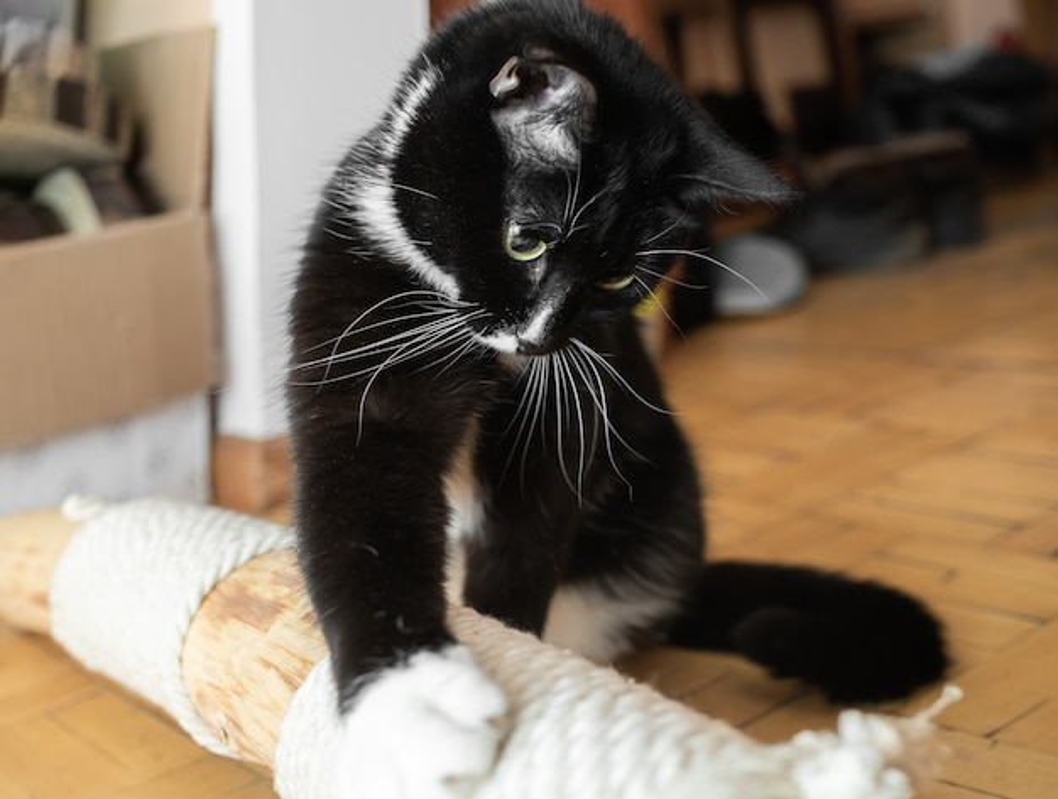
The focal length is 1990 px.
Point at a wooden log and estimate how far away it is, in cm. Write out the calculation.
Pixel: (252, 654)
Endpoints: (232, 750), (271, 553)
Apparent span = √((271 − 232)² + (750 − 553)²) = 201 px
Real span ≈ 7.8 cm
Distance from the camera = focal length × real span ÷ apparent span = 1990 × 7.8 ÷ 201 = 77.2 cm
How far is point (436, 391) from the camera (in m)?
0.75
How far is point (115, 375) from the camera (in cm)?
107.2
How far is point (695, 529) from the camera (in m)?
0.89
